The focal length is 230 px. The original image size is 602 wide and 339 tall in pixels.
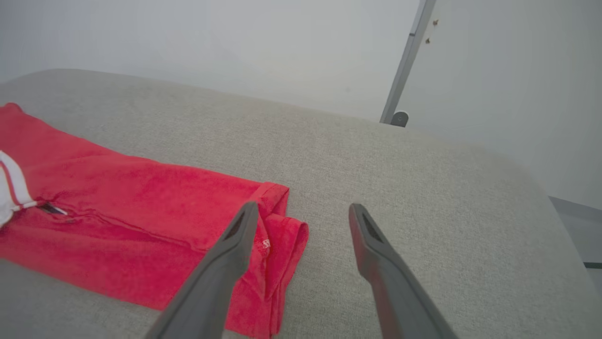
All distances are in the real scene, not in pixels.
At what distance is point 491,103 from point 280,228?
0.670m

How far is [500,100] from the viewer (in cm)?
56.5

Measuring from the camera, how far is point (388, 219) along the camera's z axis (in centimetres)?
25.8

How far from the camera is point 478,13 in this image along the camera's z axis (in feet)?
1.510

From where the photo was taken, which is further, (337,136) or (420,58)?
(420,58)

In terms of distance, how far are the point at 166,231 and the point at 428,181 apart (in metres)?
0.315

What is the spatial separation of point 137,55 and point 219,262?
0.814 m

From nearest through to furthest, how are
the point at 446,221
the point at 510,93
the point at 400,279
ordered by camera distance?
the point at 400,279, the point at 446,221, the point at 510,93

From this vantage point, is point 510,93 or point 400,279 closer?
point 400,279

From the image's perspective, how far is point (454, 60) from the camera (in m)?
0.538

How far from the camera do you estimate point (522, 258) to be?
9.44 inches

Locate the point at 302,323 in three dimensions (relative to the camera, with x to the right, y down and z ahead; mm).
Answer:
(2, 129, 189)

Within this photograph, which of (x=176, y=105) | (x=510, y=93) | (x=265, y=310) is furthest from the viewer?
(x=510, y=93)

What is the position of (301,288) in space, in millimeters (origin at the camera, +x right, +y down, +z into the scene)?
(2, 108, 206)

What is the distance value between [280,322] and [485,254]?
0.734 feet

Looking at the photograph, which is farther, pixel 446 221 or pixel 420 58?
pixel 420 58

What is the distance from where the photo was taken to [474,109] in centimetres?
59.6

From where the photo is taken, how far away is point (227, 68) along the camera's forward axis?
0.631 meters

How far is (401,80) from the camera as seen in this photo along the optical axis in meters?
0.581

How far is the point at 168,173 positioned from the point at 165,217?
52mm

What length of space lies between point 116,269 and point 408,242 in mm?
281

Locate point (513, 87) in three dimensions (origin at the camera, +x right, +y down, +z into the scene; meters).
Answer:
(0.519, -0.196, 0.538)

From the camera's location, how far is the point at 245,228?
8.8cm
